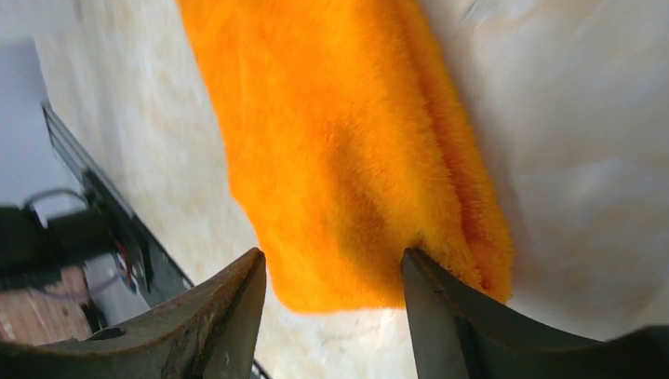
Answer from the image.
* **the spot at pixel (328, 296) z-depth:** 7.2 inches
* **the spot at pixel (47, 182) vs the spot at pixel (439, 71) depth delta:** 23.5 inches
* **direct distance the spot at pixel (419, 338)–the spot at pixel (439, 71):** 3.2 inches
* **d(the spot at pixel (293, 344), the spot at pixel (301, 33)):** 7.4 inches
